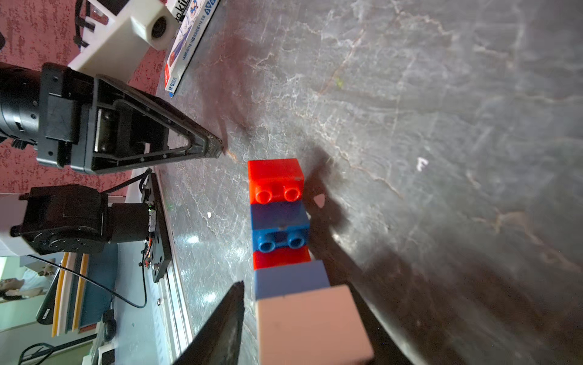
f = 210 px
The physical width of the bright red square plastic brick at (276, 176) comes out to 3 cm.
The physical width of the blue brick at (280, 223) comes out to 3 cm.
Along the camera's viewing axis, the bright red square plastic brick at (276, 176) is 11 cm out.
Looking through the camera, the blue brick at (280, 223) is about 11 cm away.
